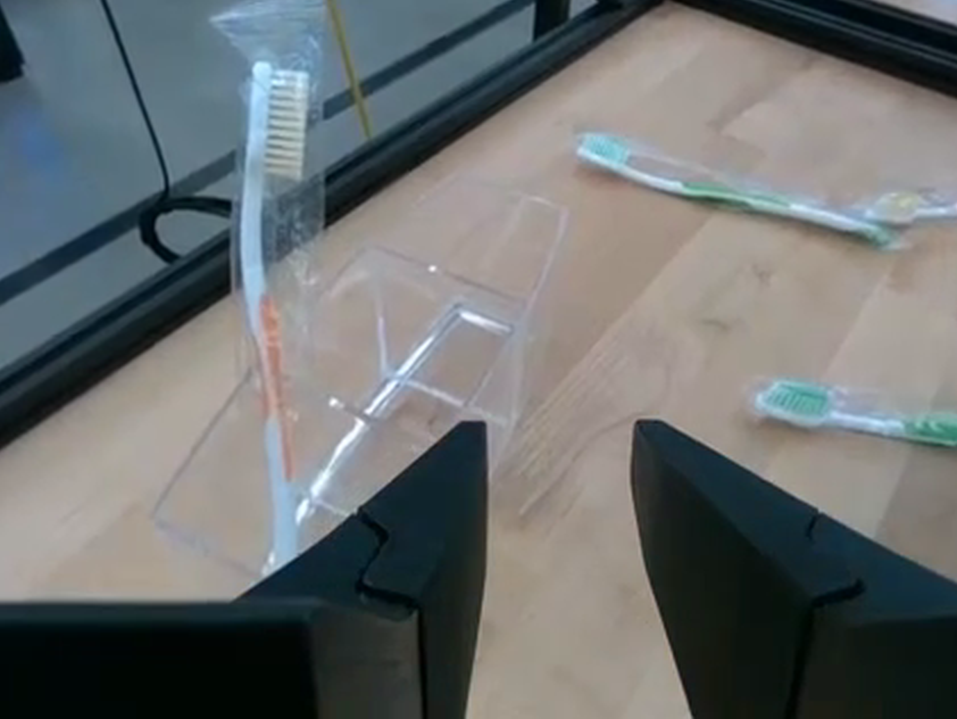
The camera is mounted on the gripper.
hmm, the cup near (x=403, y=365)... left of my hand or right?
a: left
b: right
a
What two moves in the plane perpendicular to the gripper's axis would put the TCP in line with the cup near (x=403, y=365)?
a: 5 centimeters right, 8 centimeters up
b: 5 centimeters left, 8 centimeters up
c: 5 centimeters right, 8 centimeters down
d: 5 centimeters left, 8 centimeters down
d
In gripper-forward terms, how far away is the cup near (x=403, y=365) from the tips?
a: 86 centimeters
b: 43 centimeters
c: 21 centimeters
c
